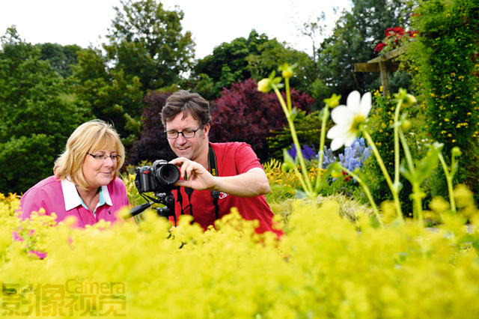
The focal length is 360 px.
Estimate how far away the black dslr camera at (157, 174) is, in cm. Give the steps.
Edges: (135, 176), (179, 176)
Physical span ~ 26.1 cm
Apparent span = 179 - 135 = 44 px
Depth = focal length * physical span / apparent span = 360 * 26.1 / 44 = 213.5 cm
